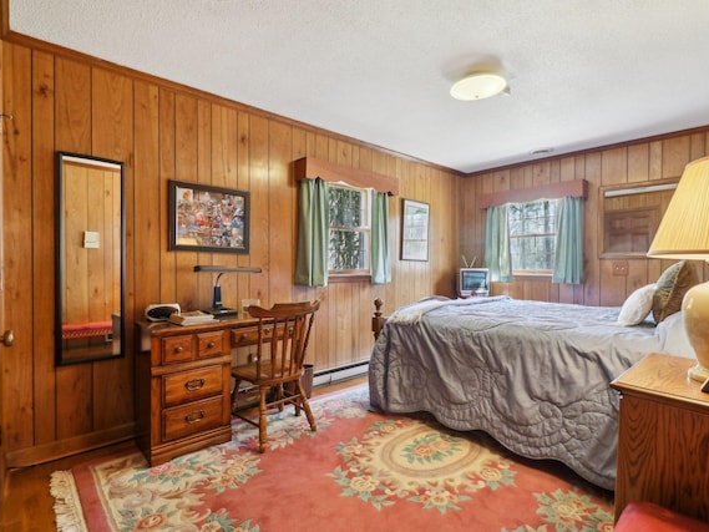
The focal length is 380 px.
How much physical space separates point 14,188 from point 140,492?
5.90 feet

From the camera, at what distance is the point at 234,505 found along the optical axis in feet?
5.96

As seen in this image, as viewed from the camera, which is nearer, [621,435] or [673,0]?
[621,435]

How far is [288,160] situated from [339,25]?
1.50 meters

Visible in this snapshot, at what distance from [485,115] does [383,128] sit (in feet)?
3.03

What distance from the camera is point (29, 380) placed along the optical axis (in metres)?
2.23

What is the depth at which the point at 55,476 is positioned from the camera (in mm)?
2082

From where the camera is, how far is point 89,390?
7.94ft

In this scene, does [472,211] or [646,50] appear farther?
[472,211]

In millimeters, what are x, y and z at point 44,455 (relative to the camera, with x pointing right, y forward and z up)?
(-1810, 2253, -1106)

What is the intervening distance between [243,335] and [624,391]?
2.14 meters

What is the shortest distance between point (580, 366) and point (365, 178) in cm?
264

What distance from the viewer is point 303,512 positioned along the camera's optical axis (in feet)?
5.77

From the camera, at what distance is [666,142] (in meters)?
3.66

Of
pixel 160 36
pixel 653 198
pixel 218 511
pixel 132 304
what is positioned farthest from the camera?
pixel 653 198

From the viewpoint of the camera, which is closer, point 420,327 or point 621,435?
point 621,435

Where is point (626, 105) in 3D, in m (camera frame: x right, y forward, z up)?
(2.17, 3.01, 1.29)

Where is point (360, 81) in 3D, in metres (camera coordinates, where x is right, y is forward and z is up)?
(0.05, 2.67, 1.30)

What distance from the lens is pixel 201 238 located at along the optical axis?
9.45ft

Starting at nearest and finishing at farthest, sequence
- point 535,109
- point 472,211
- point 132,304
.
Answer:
1. point 132,304
2. point 535,109
3. point 472,211

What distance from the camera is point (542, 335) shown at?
2.21 m

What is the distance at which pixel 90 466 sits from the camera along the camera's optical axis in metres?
2.19

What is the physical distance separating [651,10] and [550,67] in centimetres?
61
